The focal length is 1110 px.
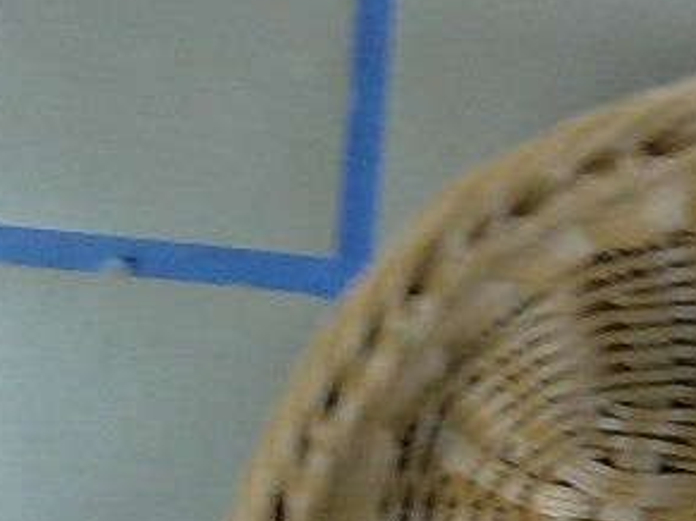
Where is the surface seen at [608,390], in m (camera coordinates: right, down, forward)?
(0.065, 0.032, 0.277)

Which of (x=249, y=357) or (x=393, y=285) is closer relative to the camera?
(x=393, y=285)

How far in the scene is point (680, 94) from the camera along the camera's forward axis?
0.214m

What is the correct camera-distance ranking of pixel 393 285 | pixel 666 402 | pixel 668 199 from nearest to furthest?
1. pixel 393 285
2. pixel 668 199
3. pixel 666 402

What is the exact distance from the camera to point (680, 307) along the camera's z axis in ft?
0.900

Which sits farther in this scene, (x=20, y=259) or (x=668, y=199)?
(x=20, y=259)

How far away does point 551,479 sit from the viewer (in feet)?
0.918

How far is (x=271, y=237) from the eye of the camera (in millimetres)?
284

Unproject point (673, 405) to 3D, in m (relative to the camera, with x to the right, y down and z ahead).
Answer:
(0.081, 0.036, 0.279)

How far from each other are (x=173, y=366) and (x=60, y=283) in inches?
1.41

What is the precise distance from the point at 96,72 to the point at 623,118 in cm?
13.5

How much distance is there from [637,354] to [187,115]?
12.7 centimetres

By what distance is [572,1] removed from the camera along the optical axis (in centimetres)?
28.0

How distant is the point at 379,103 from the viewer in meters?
0.281

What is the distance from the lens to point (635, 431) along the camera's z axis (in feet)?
0.912

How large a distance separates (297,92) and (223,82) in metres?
0.019

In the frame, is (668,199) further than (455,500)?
No

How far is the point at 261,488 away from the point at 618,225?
10.2 cm

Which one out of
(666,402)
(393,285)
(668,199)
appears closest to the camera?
(393,285)

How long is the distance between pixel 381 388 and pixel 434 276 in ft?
0.079

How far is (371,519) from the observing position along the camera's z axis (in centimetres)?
26.7

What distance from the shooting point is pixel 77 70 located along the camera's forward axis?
0.279m

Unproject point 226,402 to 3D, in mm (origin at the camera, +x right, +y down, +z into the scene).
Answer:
(-32, 37, 289)
